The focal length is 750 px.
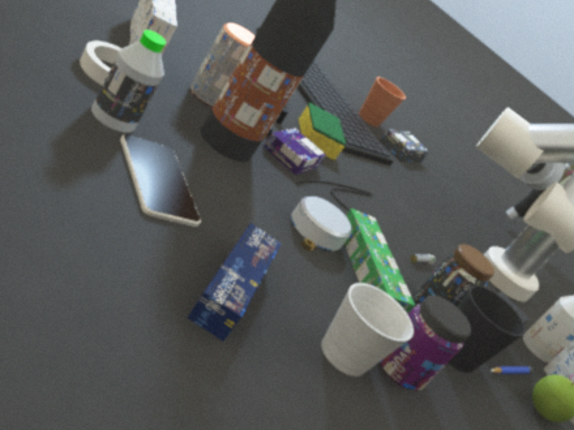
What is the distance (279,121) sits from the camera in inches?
52.19

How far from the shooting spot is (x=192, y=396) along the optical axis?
0.69 m

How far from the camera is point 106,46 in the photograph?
112.6 centimetres

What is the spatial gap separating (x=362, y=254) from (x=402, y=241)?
19.1 centimetres

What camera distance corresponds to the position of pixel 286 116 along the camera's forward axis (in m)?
1.38

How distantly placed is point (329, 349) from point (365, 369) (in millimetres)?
47

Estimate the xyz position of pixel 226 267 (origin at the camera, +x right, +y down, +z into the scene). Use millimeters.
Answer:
(-65, 57, 813)

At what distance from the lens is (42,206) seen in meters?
0.79

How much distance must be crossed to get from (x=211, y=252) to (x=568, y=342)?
1.961ft

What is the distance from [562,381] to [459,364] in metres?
0.15

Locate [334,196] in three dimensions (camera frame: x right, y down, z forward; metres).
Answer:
(0.076, -0.030, 1.210)

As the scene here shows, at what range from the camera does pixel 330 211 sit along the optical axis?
1.08m

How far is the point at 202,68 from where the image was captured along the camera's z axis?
1206 mm

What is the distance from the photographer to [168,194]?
0.93 metres

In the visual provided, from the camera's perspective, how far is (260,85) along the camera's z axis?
3.473ft

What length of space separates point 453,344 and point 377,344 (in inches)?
4.04

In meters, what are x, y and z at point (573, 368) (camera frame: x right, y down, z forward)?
(0.419, 0.224, 1.087)
